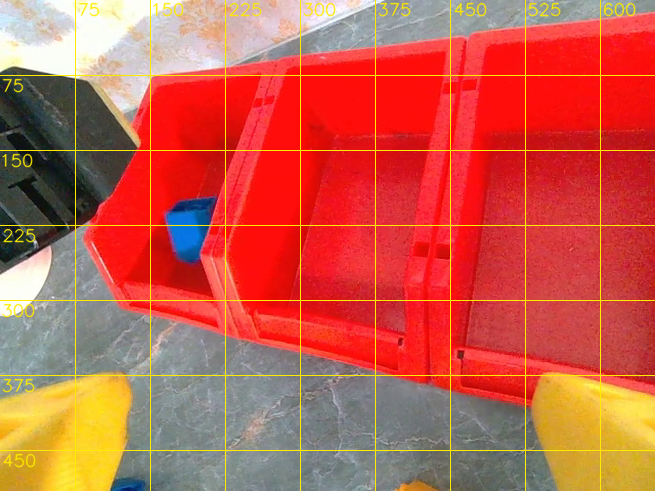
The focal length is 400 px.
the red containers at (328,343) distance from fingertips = 5 inches.
